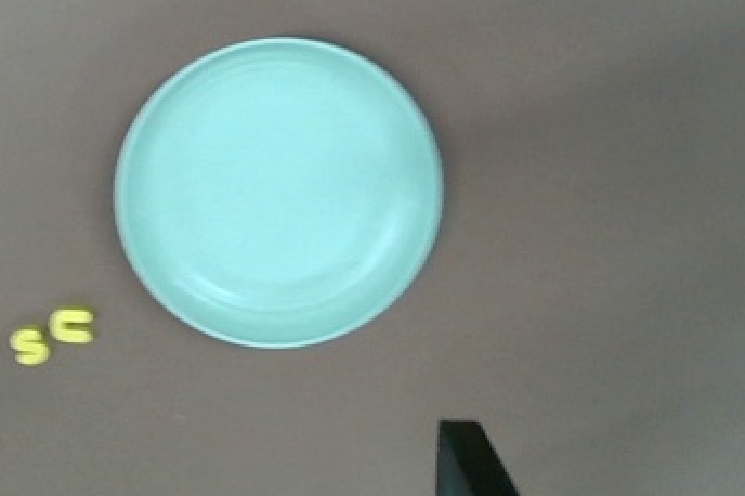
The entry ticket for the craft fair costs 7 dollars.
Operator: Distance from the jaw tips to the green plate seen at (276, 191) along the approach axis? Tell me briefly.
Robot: Roughly 37.2 centimetres ahead of the tips.
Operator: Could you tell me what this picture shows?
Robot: A round, light turquoise plate sits on a plain brownish-grey surface, with two small yellow letter-shaped pieces to its left and a dark gripper-like tip at the bottom edge.
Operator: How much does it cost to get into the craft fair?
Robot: 7 dollars
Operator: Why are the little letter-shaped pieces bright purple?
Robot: The little letter-shaped pieces are actually yellow, not purple.
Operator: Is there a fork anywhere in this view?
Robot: No, there is no fork in view.
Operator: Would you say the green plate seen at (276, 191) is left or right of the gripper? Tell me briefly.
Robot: I'm going with right.
